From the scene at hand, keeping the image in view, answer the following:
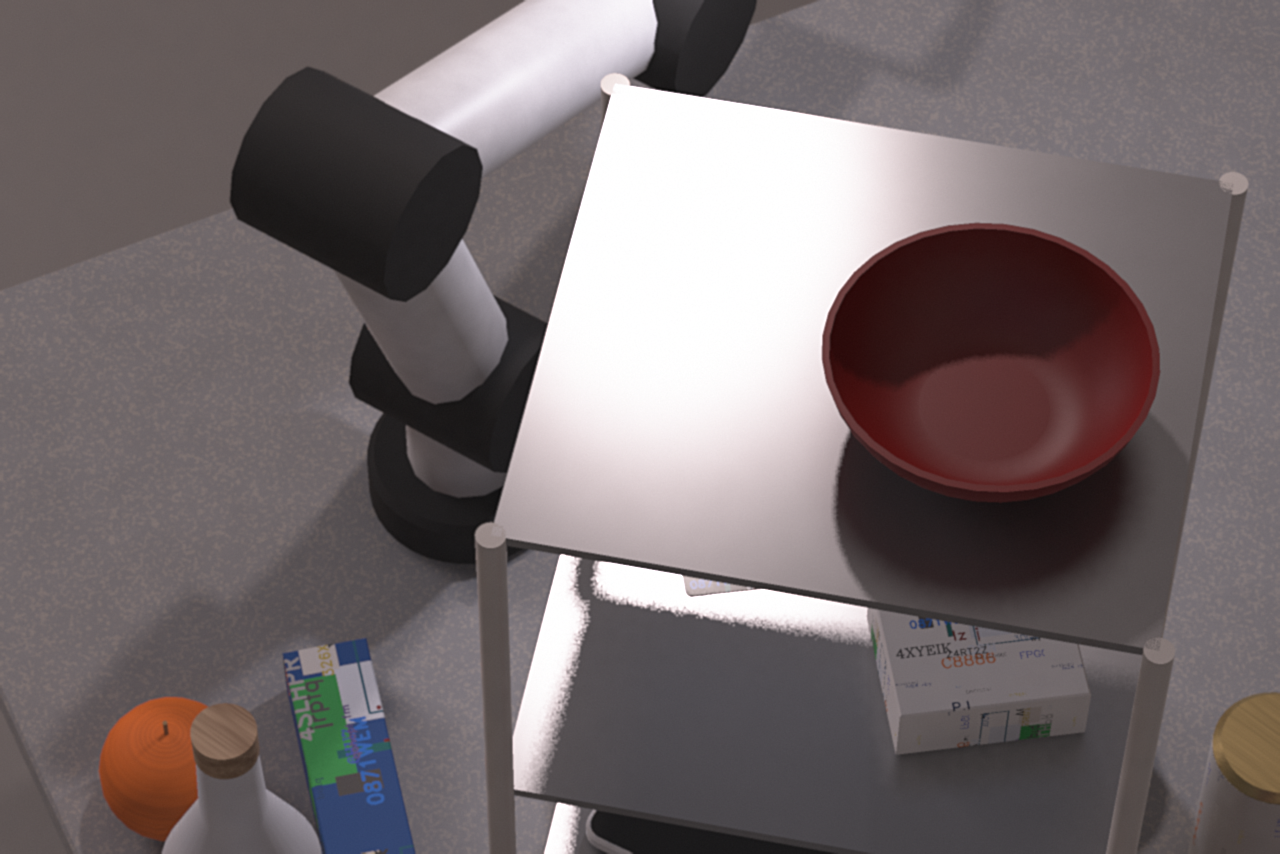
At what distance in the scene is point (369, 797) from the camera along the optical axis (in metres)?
2.214

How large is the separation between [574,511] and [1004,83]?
0.942 metres

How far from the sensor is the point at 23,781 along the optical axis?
3.121m

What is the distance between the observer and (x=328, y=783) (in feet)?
7.280

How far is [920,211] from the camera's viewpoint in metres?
1.768

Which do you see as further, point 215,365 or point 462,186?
point 215,365

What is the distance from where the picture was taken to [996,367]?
171.5 cm

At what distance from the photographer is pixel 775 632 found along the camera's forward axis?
1867 millimetres

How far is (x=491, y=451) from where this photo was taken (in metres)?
2.251

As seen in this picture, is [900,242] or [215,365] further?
[215,365]

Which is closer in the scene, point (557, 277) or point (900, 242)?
point (900, 242)

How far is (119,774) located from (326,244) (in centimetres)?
33.3

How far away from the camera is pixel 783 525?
1.673 meters

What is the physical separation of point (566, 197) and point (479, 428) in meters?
0.293

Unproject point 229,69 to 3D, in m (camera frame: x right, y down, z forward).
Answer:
(-0.339, -0.295, 3.531)

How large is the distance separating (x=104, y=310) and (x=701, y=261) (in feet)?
2.531

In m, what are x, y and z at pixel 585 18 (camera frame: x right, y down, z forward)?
(-0.028, -0.206, 2.161)

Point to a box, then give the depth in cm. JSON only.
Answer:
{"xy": [974, 683], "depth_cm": 181.5}
